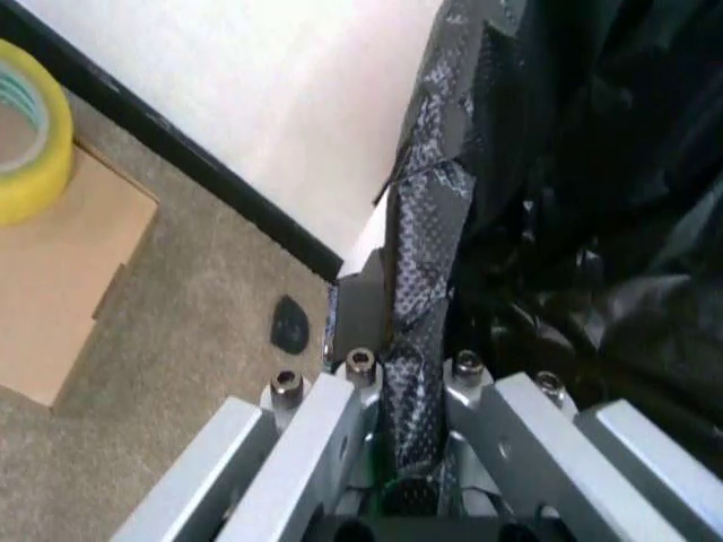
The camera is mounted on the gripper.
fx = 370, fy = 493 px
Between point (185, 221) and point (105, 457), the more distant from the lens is point (185, 221).
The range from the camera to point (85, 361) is 37.2 centimeters.
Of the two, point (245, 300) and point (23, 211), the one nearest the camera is point (23, 211).
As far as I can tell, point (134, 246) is 38.6 centimeters from the camera.
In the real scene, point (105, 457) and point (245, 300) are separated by 20.3 centimeters, point to point.
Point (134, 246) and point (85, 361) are 10.0 centimeters apart.
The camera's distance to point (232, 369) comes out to 46.8 centimeters.
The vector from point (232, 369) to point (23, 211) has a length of 24.0 centimeters.
